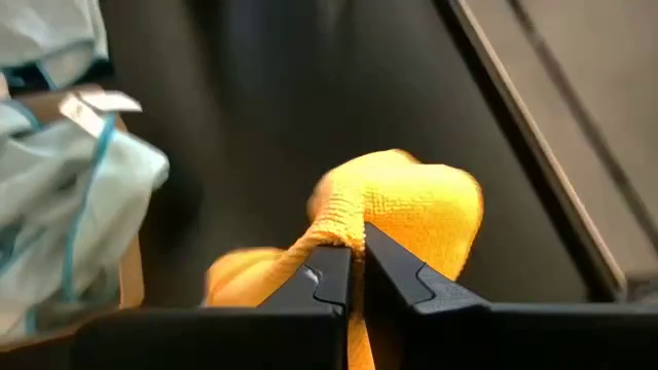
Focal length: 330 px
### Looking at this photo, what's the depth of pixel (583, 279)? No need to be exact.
About 42 cm.

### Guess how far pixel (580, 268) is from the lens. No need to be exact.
It's 43 cm away.

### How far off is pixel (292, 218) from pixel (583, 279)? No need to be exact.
roughly 38 cm

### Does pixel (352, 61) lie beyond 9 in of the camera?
Yes.

